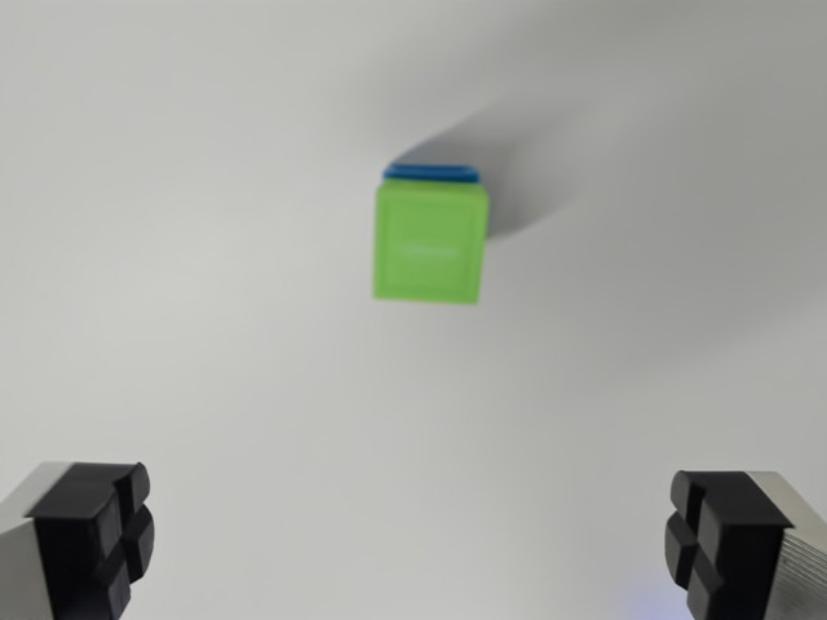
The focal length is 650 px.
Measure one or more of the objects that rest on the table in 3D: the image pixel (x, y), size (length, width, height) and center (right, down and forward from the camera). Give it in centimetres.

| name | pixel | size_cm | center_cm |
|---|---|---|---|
| green and blue box | [432, 221] | [6.0, 5.2, 10.4] | [0.9, -4.8, 36.4] |

